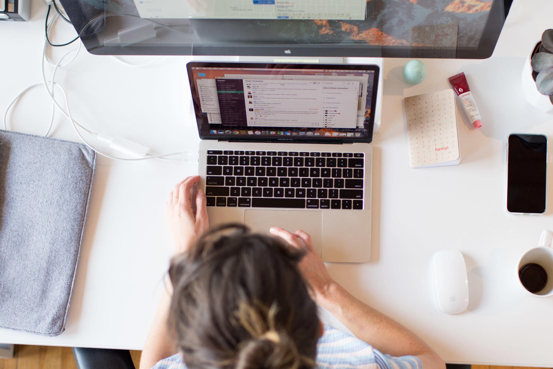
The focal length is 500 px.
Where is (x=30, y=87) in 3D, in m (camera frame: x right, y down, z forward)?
(-0.52, -0.21, 1.05)

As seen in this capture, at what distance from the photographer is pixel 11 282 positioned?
969 millimetres

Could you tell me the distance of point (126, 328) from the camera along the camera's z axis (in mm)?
987

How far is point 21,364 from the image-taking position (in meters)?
1.61

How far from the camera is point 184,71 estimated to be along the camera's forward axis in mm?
1066

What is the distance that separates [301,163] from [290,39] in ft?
0.82

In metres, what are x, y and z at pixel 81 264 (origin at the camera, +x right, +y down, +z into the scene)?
(-0.39, 0.16, 1.00)

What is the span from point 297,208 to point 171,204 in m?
0.25

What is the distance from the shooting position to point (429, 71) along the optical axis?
104 centimetres

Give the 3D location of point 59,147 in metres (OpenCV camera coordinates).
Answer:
(-0.44, -0.08, 1.01)

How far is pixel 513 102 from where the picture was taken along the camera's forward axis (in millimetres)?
1037

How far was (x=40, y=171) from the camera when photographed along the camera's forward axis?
1001 millimetres

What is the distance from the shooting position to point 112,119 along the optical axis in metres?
1.05

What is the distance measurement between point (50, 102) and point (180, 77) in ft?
0.92

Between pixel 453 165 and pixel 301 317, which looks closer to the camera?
pixel 301 317

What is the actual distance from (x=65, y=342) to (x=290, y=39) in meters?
0.73

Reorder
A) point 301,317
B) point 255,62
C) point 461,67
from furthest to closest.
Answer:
point 461,67 > point 255,62 > point 301,317

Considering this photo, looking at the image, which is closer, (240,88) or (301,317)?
(301,317)

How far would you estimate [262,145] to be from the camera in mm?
1004

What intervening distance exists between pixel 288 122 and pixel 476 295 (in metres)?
0.50

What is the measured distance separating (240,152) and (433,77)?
1.41 feet

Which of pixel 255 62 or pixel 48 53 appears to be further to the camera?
pixel 48 53

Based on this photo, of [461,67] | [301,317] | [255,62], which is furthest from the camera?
[461,67]
